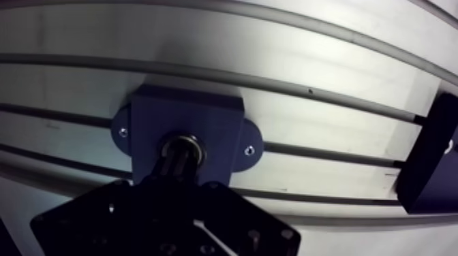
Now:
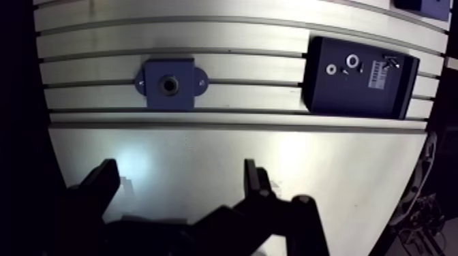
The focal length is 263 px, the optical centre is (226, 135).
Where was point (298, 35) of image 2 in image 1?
[420, 84]
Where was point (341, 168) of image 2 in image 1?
out of view
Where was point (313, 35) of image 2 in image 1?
[441, 89]
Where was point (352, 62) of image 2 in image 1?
out of view
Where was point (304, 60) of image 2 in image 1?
[418, 127]
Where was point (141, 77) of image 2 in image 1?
[124, 121]
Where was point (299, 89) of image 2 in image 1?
[397, 171]
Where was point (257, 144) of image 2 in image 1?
[312, 246]
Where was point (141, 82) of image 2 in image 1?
[123, 130]
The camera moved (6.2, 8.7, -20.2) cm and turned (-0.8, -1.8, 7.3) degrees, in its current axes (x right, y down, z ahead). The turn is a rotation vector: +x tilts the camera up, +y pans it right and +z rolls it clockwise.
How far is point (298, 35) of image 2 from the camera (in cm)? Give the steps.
Same point in image 1: (420, 84)
Lens distortion: too large to triangulate
Depth by eye: about 37.6 cm
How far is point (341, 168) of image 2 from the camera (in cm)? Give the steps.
Same point in image 1: out of view, so can't triangulate
Depth by eye: about 48.6 cm
